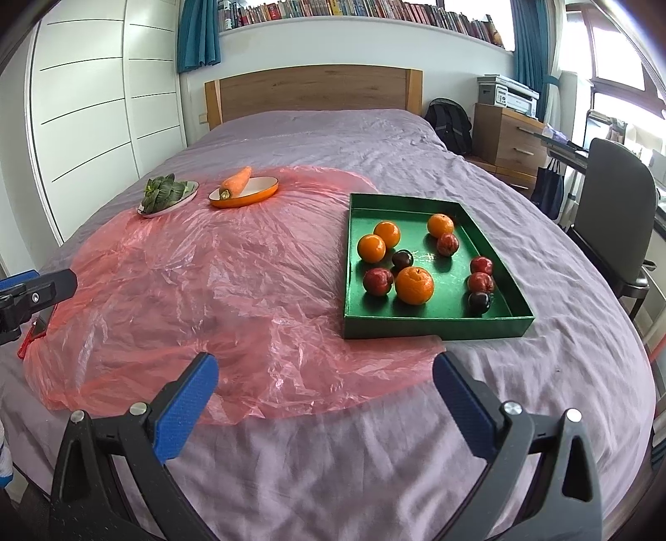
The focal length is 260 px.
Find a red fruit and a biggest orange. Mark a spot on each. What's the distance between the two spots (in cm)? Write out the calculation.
Red fruit: at (378, 280), depth: about 28.0 cm
Biggest orange: at (415, 284), depth: about 26.7 cm
Difference across the image: about 3.9 cm
Depth difference = 28.0 - 26.7 = 1.3 cm
Distance = sqrt(difference across the image^2 + depth difference^2) = sqrt(3.9^2 + 1.3^2) = 4.1 cm
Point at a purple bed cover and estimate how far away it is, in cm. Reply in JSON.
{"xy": [385, 468], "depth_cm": 14.5}
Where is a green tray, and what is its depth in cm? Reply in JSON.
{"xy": [440, 320], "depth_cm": 22.7}
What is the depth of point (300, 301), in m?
0.28
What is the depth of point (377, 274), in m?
0.28
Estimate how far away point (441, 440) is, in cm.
15.3
